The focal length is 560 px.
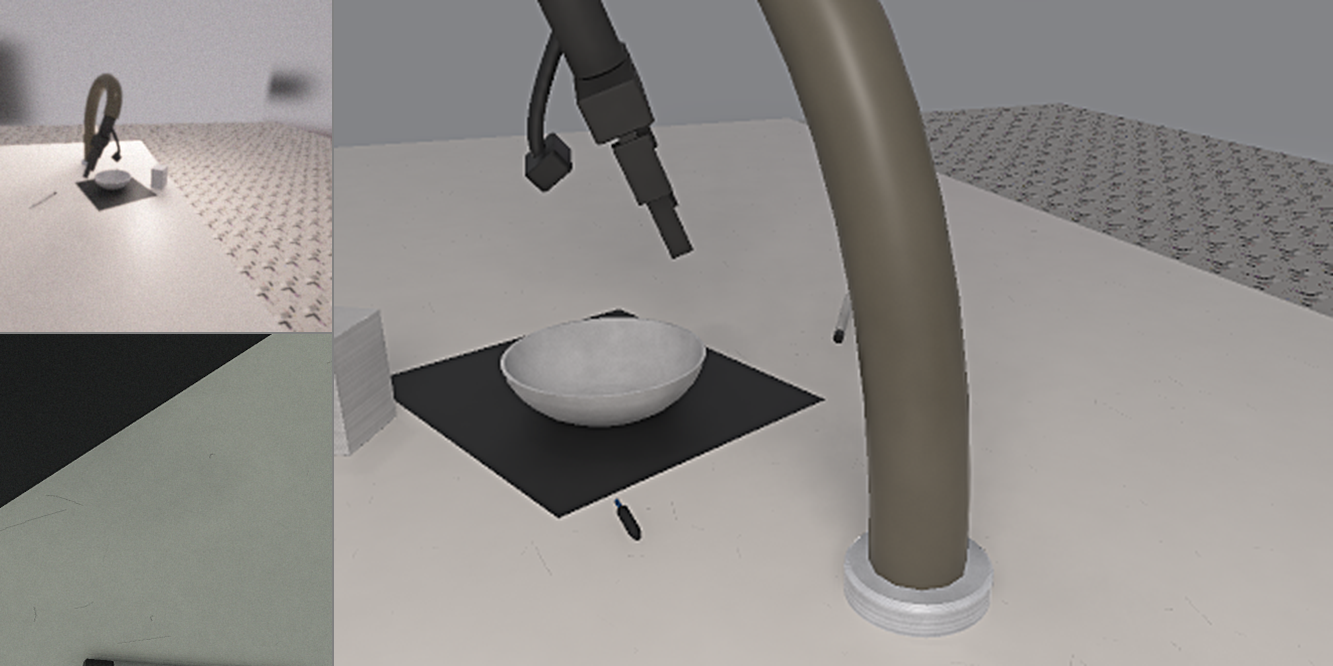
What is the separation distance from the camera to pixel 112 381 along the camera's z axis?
18.7 centimetres

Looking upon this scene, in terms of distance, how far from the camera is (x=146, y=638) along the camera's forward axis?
0.282 m

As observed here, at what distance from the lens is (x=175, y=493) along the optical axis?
22.2 cm

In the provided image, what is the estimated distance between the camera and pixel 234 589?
265 mm

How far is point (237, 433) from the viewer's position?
0.677 ft

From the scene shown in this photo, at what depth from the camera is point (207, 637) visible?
0.288 m

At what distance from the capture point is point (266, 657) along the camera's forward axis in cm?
30.6

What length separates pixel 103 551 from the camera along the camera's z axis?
0.240m

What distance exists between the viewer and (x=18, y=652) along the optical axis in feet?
0.914
